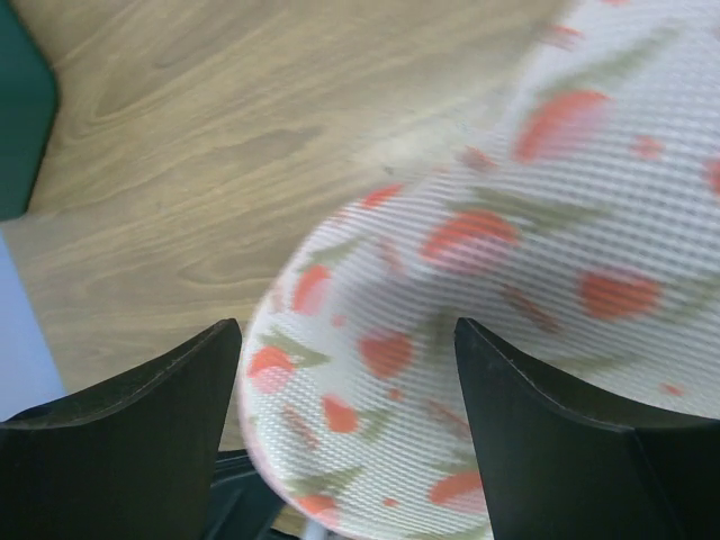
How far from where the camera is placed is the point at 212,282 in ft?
1.12

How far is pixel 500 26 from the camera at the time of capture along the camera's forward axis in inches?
7.22

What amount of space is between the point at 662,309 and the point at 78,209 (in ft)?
1.55

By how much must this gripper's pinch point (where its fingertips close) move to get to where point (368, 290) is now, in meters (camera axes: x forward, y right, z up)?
(0.024, 0.008, 0.012)

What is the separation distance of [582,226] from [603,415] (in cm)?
8.6

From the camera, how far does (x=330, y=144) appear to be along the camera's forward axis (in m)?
0.25

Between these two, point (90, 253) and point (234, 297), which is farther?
point (90, 253)

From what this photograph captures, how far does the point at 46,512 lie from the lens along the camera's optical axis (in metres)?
0.06

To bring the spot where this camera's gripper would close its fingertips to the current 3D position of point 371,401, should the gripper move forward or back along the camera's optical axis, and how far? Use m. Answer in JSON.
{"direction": "forward", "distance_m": 0.030}

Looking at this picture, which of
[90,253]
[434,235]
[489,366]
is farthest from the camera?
[90,253]

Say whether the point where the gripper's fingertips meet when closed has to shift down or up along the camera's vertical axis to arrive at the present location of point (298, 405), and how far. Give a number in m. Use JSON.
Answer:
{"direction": "down", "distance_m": 0.039}

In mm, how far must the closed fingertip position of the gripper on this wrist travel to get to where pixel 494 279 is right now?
54

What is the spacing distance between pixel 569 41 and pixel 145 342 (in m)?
0.42

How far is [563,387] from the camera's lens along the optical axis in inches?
3.39

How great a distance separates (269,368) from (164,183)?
207mm

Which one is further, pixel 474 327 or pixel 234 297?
pixel 234 297

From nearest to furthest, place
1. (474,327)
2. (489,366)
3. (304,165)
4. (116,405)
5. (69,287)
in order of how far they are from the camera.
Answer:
(116,405)
(489,366)
(474,327)
(304,165)
(69,287)

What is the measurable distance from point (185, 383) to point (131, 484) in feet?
0.09

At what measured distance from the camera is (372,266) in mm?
173

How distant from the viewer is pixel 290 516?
0.38 meters

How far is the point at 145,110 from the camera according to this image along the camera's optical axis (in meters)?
0.33

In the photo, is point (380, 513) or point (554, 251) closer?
point (554, 251)

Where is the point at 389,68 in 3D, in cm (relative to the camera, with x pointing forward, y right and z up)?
(21.5, 1.3, 10.0)

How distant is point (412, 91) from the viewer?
21.2 centimetres

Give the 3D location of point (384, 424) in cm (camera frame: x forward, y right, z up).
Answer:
(17.9, 0.9, -6.2)

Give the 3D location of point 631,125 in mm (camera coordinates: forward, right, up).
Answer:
(135, 83, 45)

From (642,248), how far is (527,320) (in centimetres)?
4.1
